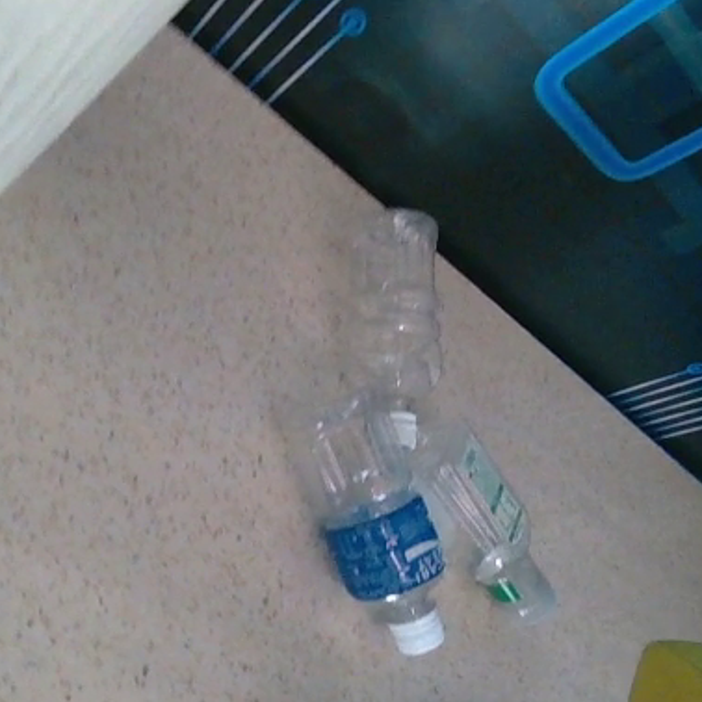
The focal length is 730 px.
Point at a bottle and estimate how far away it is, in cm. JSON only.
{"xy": [348, 455], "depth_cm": 40.9}
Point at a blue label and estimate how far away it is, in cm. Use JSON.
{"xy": [385, 556], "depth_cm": 41.0}
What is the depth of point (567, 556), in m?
0.63
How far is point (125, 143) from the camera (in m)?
0.44
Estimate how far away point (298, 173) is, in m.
0.54
